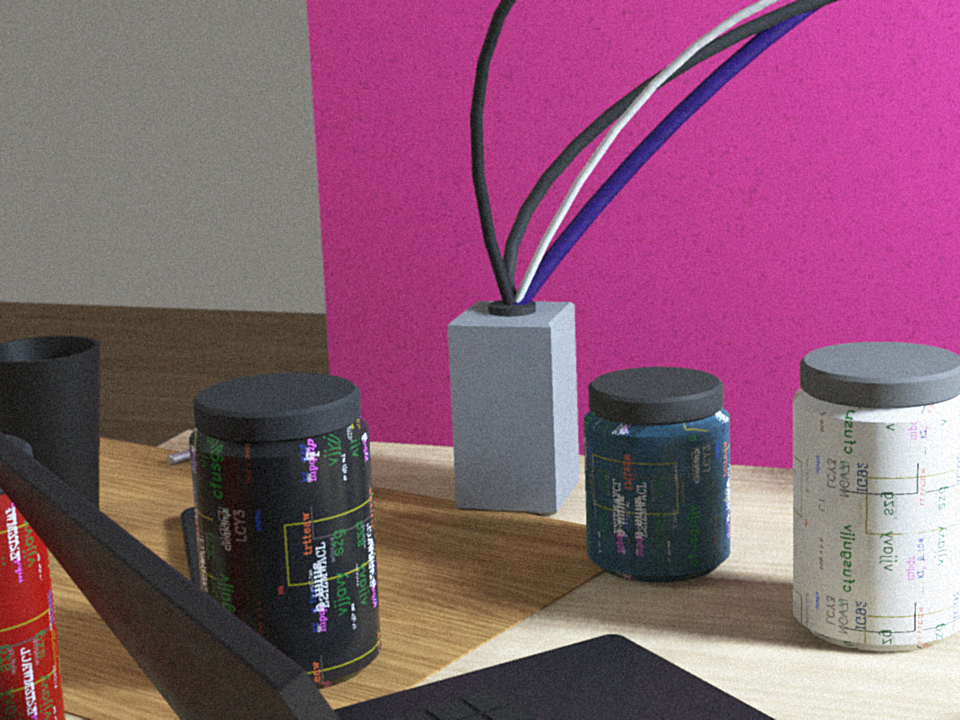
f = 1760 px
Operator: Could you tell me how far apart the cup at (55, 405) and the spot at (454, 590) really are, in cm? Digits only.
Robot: 27.8
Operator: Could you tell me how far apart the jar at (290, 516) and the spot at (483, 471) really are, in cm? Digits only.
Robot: 28.7
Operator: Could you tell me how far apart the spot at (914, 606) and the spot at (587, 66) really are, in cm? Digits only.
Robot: 68.7
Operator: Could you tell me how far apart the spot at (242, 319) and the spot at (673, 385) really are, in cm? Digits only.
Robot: 514.5
